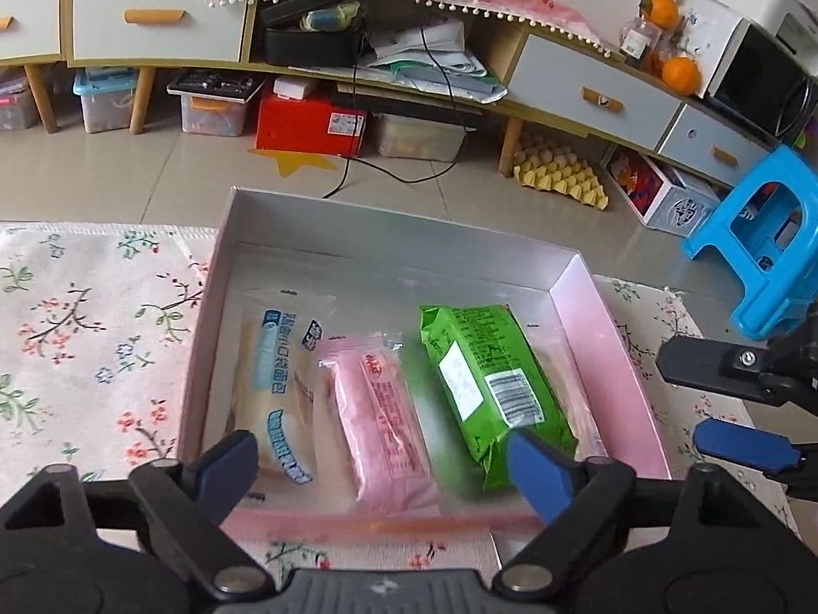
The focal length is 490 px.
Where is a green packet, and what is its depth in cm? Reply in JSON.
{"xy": [497, 388], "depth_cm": 23.3}
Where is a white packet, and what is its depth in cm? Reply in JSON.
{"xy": [282, 326], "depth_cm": 24.5}
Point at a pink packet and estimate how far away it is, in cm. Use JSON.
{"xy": [373, 403], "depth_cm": 22.7}
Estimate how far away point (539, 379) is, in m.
0.24
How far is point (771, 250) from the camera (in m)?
1.18
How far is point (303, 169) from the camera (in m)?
0.95
